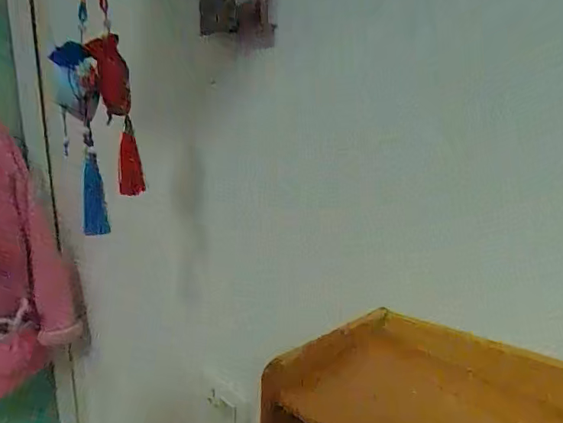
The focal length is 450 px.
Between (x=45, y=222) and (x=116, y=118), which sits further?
(x=45, y=222)

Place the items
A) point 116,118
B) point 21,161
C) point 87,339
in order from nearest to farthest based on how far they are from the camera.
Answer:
point 116,118
point 21,161
point 87,339

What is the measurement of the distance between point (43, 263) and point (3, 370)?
0.779 feet

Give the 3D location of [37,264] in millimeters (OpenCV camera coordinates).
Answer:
(-536, 116, 997)

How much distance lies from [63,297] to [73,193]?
0.24 m

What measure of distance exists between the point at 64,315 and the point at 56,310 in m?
0.02

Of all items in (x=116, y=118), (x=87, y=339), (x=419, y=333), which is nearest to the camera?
(x=419, y=333)

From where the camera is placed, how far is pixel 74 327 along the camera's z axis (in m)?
1.03

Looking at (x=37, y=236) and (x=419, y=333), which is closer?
(x=419, y=333)

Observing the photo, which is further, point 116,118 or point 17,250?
point 17,250

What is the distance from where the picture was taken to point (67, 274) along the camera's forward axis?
1.01 metres

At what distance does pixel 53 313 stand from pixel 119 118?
0.72 metres

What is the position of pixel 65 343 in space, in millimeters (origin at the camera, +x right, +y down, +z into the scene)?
(-489, 297, 1025)

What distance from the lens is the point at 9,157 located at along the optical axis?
91.0cm

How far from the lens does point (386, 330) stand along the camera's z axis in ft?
1.35

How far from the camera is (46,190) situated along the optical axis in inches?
39.02

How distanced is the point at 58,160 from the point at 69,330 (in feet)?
1.25

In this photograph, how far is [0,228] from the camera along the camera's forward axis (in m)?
0.92

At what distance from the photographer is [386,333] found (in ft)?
1.35

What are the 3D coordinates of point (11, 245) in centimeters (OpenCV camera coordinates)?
(-55.9, 7.1, 94.1)

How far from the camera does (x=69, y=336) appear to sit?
1026mm

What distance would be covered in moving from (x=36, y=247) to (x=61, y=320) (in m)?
0.17

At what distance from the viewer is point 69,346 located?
1.03m
